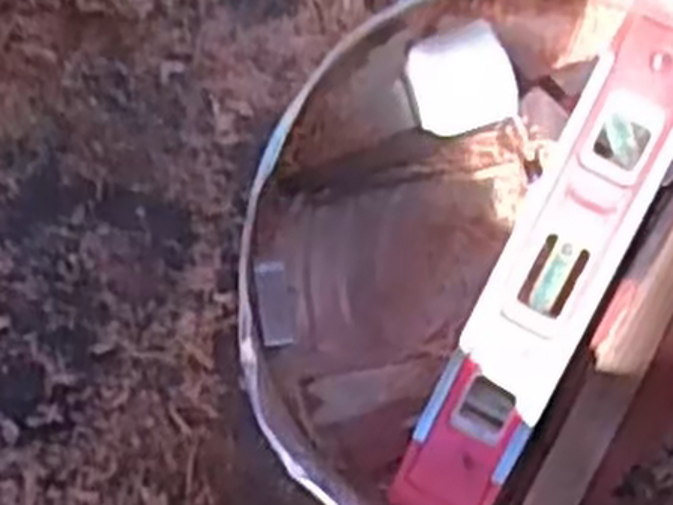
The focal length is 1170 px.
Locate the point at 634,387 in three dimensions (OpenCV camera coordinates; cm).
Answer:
(12.1, 5.5, 46.3)

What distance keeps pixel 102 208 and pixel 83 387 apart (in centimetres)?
7.3

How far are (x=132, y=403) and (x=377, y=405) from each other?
10.0cm

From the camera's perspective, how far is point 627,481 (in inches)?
19.11

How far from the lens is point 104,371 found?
1.609 feet

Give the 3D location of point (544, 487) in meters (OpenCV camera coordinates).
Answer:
(0.085, 0.096, 0.467)

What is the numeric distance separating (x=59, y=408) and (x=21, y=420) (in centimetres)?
1.6

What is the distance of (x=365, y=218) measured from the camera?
1.578ft

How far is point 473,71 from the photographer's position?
0.445 meters

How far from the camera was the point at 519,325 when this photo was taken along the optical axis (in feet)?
1.449

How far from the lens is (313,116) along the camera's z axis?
1.568ft

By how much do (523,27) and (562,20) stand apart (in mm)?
17

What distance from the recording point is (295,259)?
1.577ft

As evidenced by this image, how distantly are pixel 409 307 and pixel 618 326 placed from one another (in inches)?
3.40

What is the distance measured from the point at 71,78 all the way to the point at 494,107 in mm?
170

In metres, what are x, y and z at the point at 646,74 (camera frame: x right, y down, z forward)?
(0.113, -0.065, 0.418)

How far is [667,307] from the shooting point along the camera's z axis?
45.9 centimetres

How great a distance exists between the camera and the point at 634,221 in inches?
16.70
